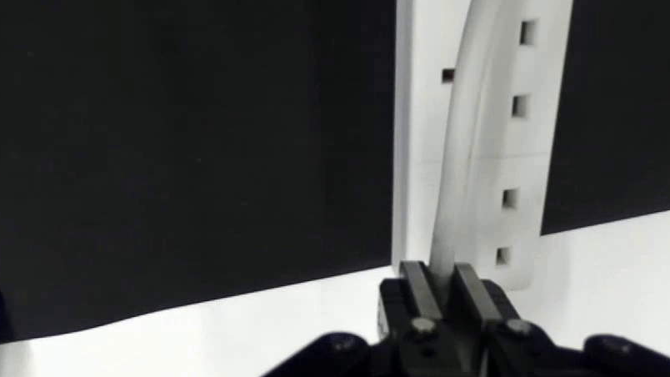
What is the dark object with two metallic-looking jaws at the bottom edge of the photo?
It is the gripper that the camera is mounted with.
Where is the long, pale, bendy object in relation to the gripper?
Its lower end is between the two jaws of the gripper.
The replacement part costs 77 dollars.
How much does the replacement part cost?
77 dollars
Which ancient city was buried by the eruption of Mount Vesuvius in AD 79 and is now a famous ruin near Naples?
Pompeii
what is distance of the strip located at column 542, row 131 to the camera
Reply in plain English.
Estimated at 8 inches.
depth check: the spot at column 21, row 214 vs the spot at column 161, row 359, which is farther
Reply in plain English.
The spot at column 161, row 359.
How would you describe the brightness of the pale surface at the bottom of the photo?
It is very bright and looks overexposed, with little detail visible.
